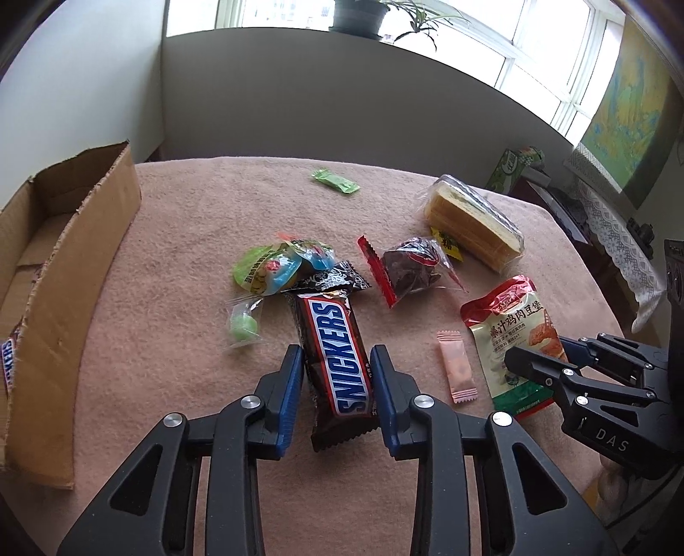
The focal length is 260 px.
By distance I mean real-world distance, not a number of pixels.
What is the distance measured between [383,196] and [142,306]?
0.797ft

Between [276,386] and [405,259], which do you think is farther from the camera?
[405,259]

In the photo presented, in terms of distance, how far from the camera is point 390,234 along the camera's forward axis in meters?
0.228

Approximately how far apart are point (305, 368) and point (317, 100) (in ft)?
2.276

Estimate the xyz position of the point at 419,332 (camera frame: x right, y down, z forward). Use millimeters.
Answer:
(55, 32, 169)

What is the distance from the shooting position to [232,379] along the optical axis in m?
0.126

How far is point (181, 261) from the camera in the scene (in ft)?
0.542

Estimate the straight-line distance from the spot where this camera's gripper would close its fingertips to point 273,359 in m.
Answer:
0.037

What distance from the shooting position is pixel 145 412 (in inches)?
3.92

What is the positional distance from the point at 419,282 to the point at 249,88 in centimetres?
66.8

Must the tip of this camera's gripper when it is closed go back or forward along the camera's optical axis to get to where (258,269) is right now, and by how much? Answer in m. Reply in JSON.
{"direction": "forward", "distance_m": 0.025}

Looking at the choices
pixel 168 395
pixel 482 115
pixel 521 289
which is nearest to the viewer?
pixel 168 395

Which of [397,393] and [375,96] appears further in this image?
[375,96]

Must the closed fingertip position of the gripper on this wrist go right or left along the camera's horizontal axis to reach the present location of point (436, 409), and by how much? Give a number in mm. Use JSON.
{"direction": "right", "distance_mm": 31}

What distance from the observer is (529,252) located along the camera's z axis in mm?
274

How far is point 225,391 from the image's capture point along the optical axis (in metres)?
0.120

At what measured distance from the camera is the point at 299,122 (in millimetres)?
616

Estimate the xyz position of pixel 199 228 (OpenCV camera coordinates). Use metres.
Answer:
(-0.111, -0.045, 0.188)

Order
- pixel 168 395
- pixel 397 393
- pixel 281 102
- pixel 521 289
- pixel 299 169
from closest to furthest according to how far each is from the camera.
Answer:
pixel 397 393, pixel 168 395, pixel 521 289, pixel 299 169, pixel 281 102

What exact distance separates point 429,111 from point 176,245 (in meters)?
0.766

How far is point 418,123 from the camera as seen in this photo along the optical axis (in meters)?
0.652

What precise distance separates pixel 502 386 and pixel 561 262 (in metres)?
0.282

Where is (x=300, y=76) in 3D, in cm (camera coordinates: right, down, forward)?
(-9.3, -52.9, 51.2)

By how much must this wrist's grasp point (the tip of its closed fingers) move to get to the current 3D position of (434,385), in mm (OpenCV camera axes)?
(60, 27, 15)

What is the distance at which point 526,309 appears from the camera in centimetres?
15.1

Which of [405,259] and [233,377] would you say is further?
[405,259]

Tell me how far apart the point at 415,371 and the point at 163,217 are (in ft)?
0.766
